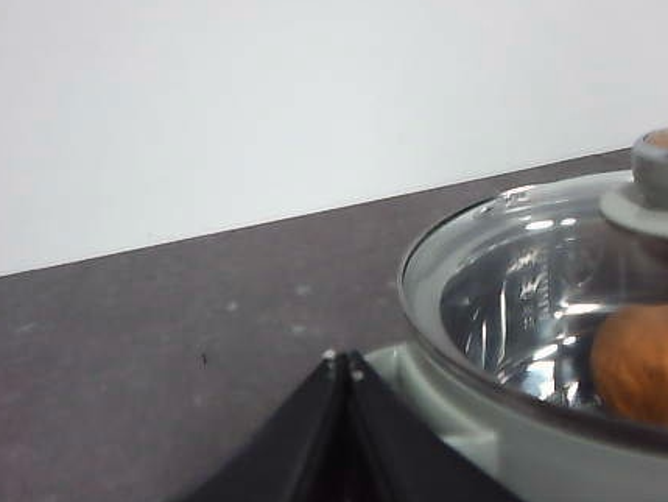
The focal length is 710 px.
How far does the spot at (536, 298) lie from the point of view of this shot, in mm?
It's about 380mm away.
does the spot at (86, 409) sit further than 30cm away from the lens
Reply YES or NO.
YES
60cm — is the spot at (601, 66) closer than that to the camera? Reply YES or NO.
NO
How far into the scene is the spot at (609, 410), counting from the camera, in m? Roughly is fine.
The depth is 0.33m.
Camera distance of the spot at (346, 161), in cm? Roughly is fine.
Close to 83cm.
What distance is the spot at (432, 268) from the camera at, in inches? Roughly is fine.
I'd say 13in.
